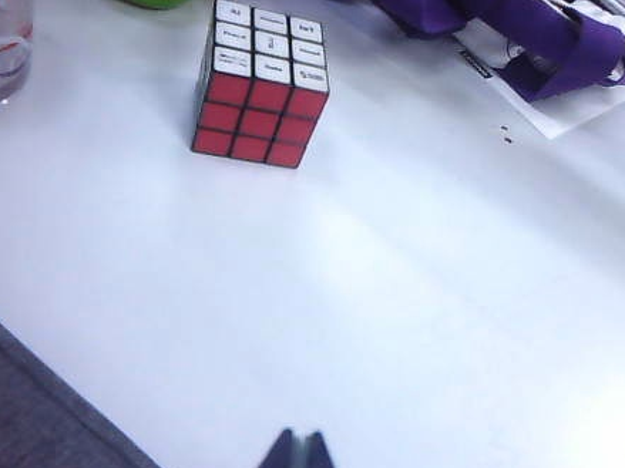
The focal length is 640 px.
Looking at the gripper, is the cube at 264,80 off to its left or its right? Left.
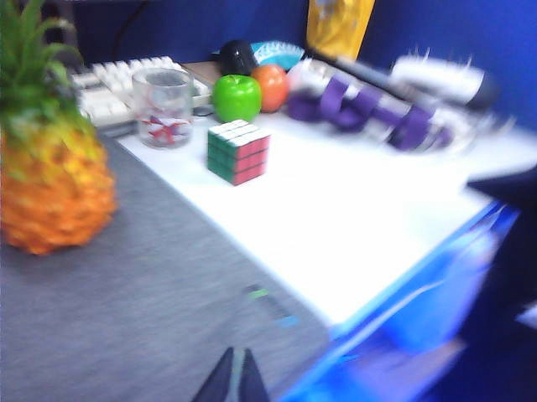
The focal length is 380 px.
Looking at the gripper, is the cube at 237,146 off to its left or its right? Left.
